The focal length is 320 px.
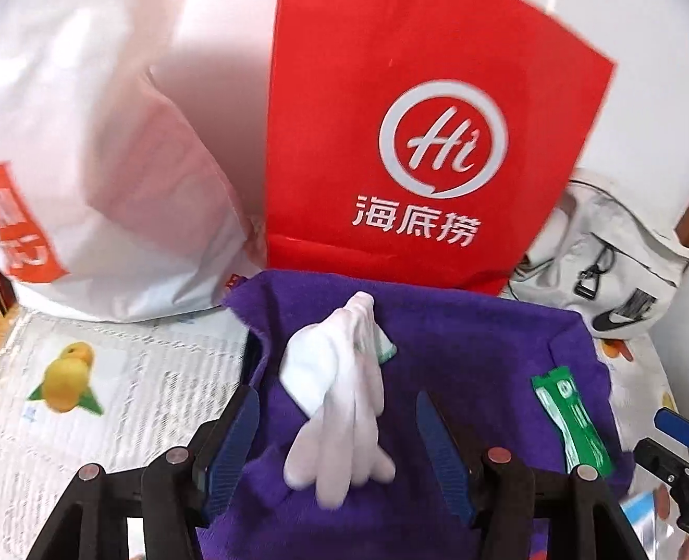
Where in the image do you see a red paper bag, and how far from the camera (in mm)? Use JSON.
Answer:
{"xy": [421, 121], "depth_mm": 178}

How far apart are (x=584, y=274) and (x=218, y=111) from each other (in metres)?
0.398

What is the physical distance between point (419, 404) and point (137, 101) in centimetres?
19.2

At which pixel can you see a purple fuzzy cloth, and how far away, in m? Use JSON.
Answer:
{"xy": [447, 355], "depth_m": 0.260}

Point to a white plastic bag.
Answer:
(72, 168)

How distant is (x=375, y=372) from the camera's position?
0.199m

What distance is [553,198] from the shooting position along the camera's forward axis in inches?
8.31

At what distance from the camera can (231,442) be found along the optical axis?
79 mm

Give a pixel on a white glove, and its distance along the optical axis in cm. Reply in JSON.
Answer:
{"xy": [343, 397], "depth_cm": 16.8}

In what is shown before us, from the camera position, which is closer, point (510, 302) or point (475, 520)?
point (475, 520)

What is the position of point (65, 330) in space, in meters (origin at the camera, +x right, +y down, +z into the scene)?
(-0.248, 0.038, 0.201)

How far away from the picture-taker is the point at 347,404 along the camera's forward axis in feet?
0.548

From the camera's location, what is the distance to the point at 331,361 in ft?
0.605

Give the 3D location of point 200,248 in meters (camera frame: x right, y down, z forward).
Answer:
(-0.103, -0.024, 0.213)

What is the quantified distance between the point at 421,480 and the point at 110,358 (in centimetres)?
25.2

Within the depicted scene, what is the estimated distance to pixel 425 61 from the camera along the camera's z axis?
0.492 feet

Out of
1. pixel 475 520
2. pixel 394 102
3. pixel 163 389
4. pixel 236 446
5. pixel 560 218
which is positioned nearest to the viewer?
pixel 475 520

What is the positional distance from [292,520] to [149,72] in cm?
27.6

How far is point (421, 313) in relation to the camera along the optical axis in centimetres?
26.9

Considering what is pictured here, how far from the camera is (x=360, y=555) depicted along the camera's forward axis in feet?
0.417

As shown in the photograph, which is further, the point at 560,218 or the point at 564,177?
the point at 560,218
